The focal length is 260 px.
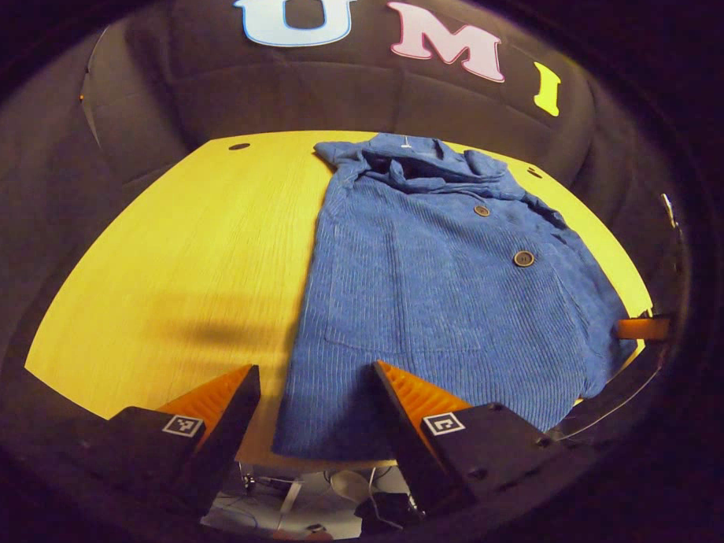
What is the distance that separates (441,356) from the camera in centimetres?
16.7

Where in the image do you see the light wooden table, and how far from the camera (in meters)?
[185, 252], 0.224 meters

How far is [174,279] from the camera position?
19.5 centimetres

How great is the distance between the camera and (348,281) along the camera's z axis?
211 mm

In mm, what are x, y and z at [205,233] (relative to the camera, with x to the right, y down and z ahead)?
(-181, -53, 250)

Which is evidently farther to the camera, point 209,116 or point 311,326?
point 209,116

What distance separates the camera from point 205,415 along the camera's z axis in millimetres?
71

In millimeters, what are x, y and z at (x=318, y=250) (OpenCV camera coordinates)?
(-41, -22, 233)

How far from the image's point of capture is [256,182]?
13.62 inches

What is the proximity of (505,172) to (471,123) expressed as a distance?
1.299 feet

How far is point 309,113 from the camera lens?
1.911ft

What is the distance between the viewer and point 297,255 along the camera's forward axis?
0.234 meters

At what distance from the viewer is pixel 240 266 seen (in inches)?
8.55

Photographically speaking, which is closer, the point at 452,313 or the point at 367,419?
the point at 367,419

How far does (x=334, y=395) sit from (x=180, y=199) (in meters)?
0.385

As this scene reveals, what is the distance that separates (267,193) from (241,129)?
49.9 cm

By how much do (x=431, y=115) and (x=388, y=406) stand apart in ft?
2.661

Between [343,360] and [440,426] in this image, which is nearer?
[440,426]

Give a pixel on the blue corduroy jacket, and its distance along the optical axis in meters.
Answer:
(437, 299), 0.207 meters
